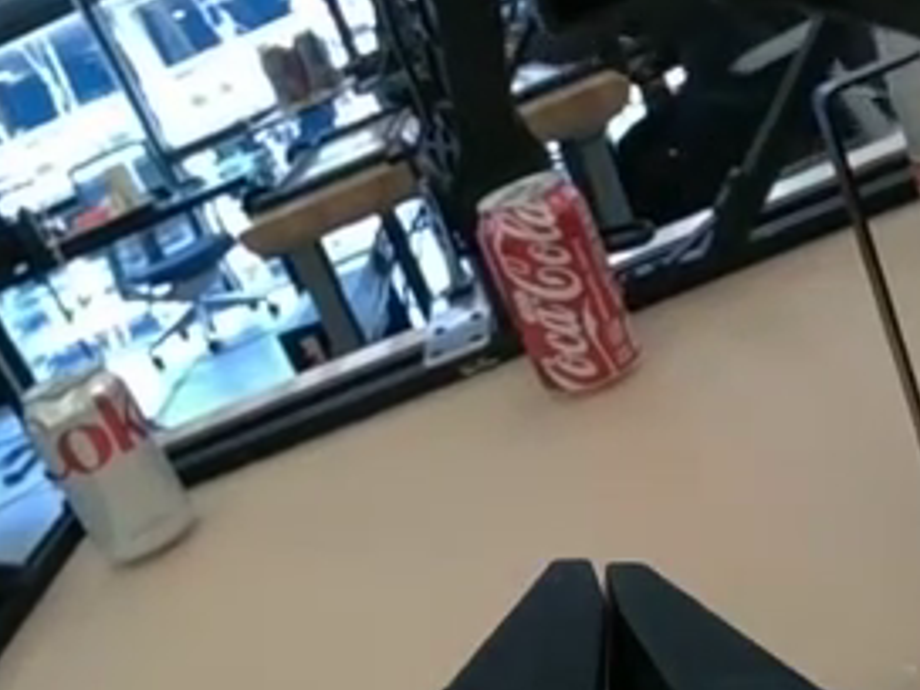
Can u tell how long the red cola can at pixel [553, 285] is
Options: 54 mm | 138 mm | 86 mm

138 mm

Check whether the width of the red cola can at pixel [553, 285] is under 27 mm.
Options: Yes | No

No

